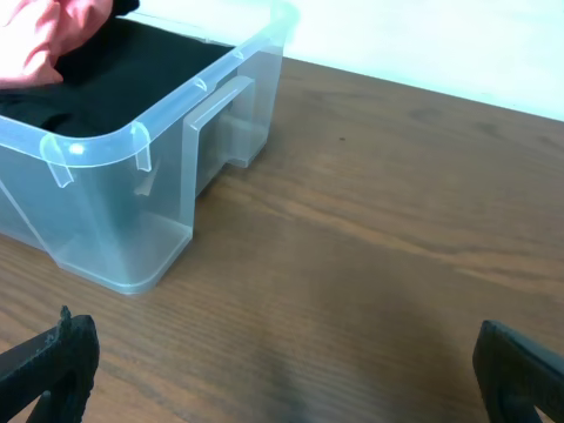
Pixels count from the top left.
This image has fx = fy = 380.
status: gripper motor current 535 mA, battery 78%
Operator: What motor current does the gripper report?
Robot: 535 mA
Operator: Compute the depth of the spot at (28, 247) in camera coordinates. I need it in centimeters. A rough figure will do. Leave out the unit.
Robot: 29
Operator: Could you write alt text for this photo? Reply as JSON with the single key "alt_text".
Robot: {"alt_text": "A clear plastic bin holding dark and pink fabric on a brown wood-grain surface, with black gripper tips at the lower corners."}
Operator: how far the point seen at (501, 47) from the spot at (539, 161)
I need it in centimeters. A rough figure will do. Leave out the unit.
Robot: 18
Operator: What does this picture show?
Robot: It shows a translucent plastic bin with dark and pink cloth at its top, sitting on a brown wood-grain surface, with two black gripper tips at the lower corners.
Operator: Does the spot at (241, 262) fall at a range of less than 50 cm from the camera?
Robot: Yes.
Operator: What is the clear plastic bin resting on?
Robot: a brown wooden surface
